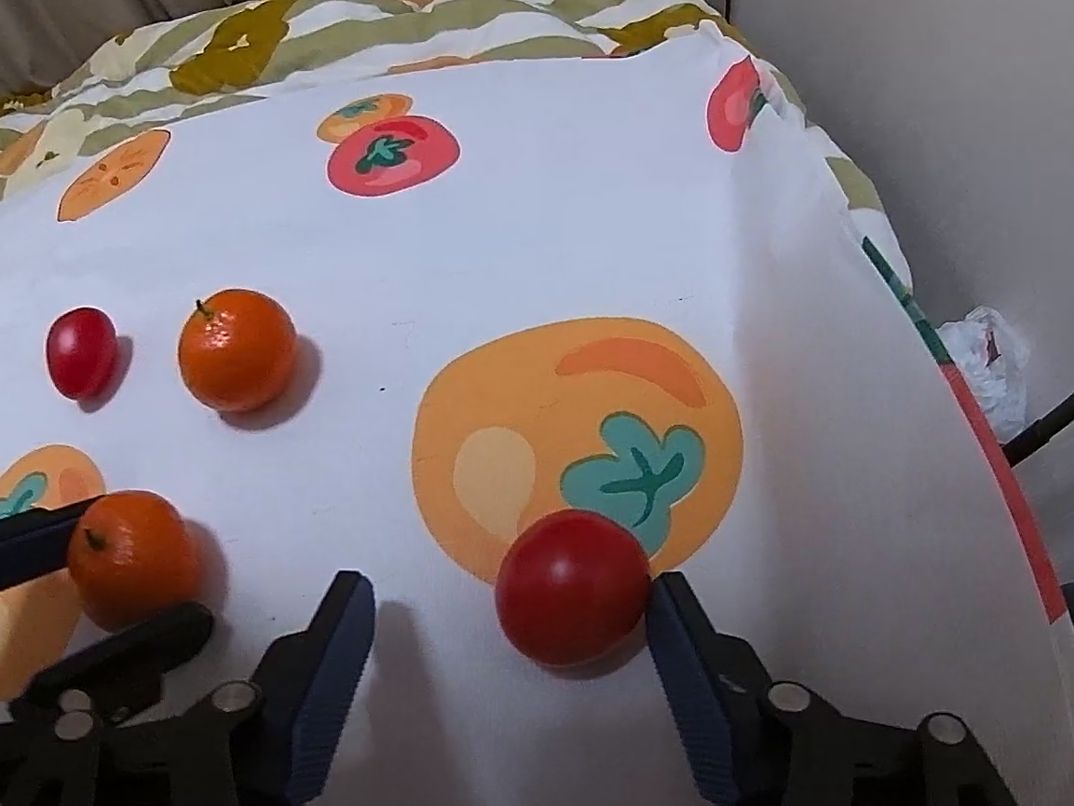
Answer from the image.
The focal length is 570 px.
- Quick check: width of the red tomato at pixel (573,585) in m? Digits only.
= 0.031
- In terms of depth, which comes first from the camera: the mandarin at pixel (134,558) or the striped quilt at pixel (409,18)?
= mandarin
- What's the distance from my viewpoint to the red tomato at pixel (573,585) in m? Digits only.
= 0.108
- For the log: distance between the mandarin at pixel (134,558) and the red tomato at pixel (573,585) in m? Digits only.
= 0.101
